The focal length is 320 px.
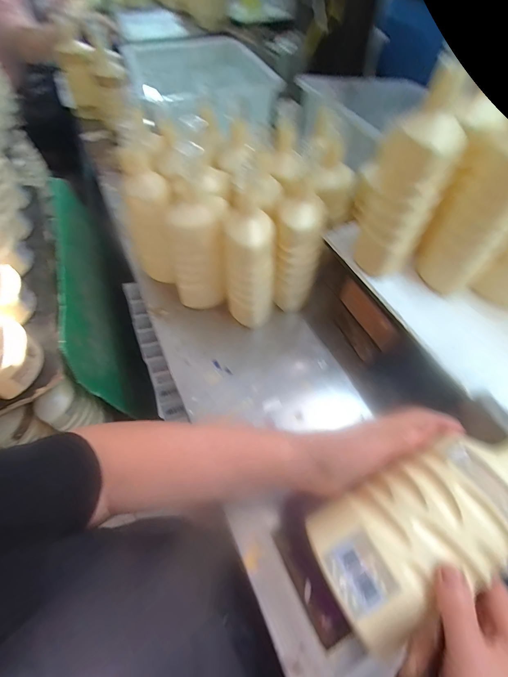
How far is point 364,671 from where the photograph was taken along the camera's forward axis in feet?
1.001

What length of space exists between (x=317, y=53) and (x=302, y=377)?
0.764m

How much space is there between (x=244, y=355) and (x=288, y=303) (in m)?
0.119

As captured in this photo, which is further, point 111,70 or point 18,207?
point 111,70

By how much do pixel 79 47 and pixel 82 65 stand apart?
3.2 centimetres

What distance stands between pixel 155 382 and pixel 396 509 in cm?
51.1

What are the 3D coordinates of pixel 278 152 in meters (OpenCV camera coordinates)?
(0.040, -0.309, 0.523)

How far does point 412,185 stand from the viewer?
34.9 cm

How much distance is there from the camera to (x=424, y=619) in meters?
0.228

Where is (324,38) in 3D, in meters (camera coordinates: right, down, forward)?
(0.159, -0.676, 0.711)

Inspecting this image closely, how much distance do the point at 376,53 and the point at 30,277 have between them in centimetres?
90.8

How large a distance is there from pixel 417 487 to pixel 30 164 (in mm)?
1295

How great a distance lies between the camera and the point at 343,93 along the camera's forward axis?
0.807m

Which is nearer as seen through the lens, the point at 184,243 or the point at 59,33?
the point at 184,243

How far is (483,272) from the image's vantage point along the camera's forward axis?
15.83 inches

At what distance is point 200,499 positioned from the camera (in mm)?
305

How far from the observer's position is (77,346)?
0.546 m

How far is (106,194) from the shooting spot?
77.4cm

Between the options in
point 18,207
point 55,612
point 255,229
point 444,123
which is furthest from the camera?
point 18,207

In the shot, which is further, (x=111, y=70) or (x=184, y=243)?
(x=111, y=70)

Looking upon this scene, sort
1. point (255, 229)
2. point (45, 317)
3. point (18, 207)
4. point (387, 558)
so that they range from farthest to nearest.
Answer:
point (18, 207) > point (45, 317) > point (255, 229) > point (387, 558)

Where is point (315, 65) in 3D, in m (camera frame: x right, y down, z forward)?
(0.148, -0.651, 0.752)

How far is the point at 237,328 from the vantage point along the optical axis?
55.4 cm
